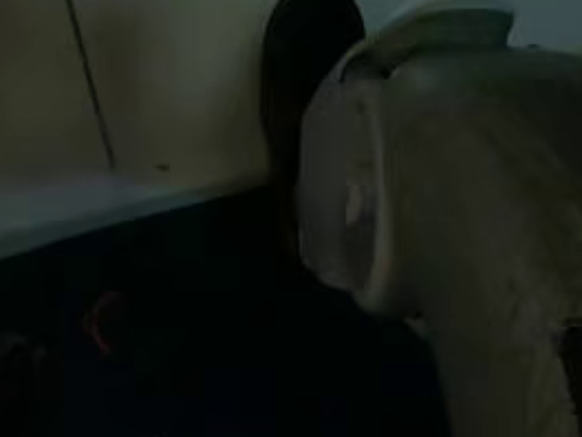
- i need the depth for the spot at x=574, y=416
A. 18cm
B. 12cm
- B.
- does the camera sit more than 30cm from the spot at x=144, y=124
A. No
B. Yes
- B.
- how far away is the spot at x=164, y=270 from the camera in this shot
A. 63cm
B. 30cm
C. 14cm
- A.
- In this picture, how far from the camera is the spot at x=492, y=201?
A. 8cm
B. 16cm
C. 35cm
- B.
- Please give distance of the spot at x=574, y=416 from the spot at x=82, y=54.
A. 30cm
B. 52cm
- B.
- Let me know the depth of the spot at x=525, y=133.
A. 8cm
B. 18cm
- B.
